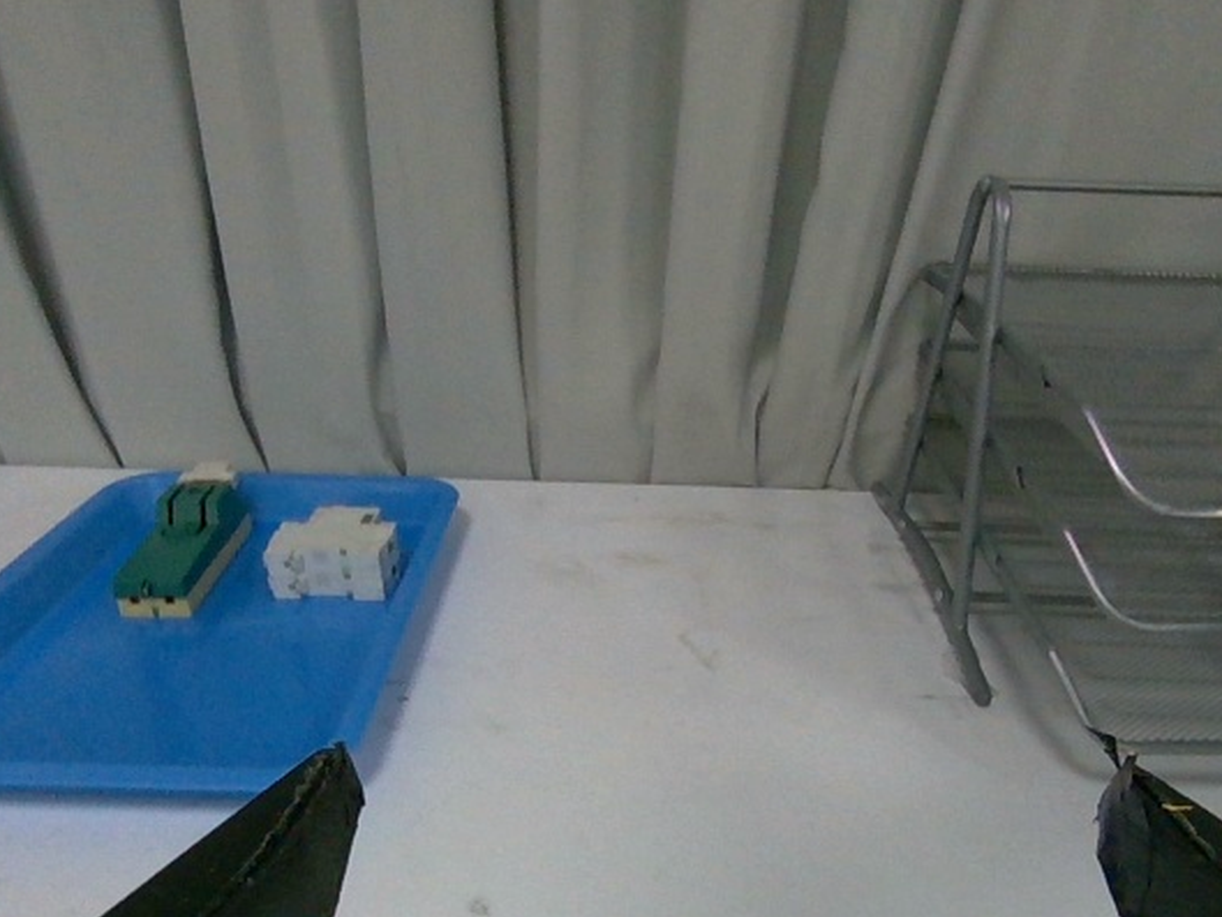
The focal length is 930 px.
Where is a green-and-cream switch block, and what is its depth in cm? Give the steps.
Pixel: (181, 543)
Opposite edges: (153, 530), (221, 574)
Span in the image = √((221 - 153)² + (574 - 530)²) = 81 px
Real span ≈ 5.6 cm
Distance from the camera = focal length · real span / span in the image = 930 · 5.6 / 81 = 64.3 cm
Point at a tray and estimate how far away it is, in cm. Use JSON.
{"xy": [35, 691], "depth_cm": 52.1}
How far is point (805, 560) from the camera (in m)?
0.68
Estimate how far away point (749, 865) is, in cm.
43.1
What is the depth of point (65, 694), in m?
0.52
